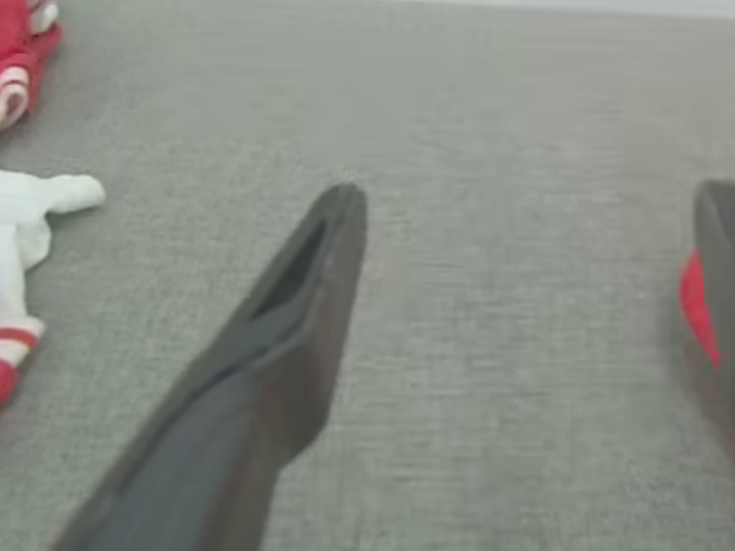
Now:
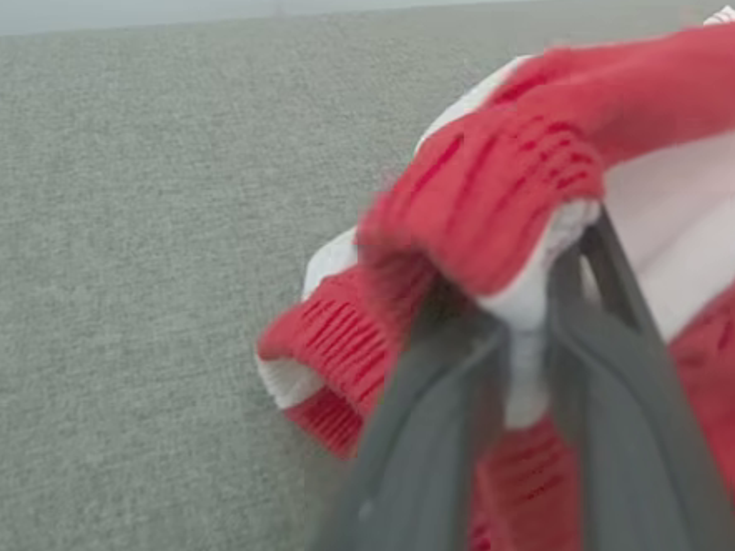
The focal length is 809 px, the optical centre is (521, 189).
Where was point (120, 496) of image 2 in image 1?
[546, 227]
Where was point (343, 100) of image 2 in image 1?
[674, 57]
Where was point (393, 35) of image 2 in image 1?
[710, 24]
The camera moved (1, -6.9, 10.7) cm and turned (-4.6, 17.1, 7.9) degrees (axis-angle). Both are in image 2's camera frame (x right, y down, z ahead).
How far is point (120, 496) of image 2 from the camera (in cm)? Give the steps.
Same point in image 1: (546, 227)
Lens distortion: small
Corrected for the turn = (546, 227) rotated by (4.6, -17.1, -7.9) degrees = (301, 175)
Disparity in y = 175 − 496 = -321 px
Pixels from centre = 175 − 189 = -14 px
Depth = (focal length × move down − pixels from centre × move ahead) ÷ disparity = (809 × (-6.9) − (-14) × 10.7) ÷ (-321) = (-5582.1 − (-149.8)) ÷ (-321) = -5432.3 ÷ (-321) = 16.9 cm
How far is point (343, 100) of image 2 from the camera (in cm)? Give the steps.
Same point in image 1: (674, 57)
Lens distortion: small
Corrected for the turn = (674, 57) rotated by (4.6, -17.1, -7.9) degrees = (407, -13)
Disparity in y = -13 − 100 = -113 px
Pixels from centre = -13 − 189 = -202 px
Depth = (focal length × move down − pixels from centre × move ahead) ÷ disparity = (809 × (-6.9) − (-202) × 10.7) ÷ (-113) = (-5582.1 − (-2161.4)) ÷ (-113) = -3420.7 ÷ (-113) = 30.3 cm
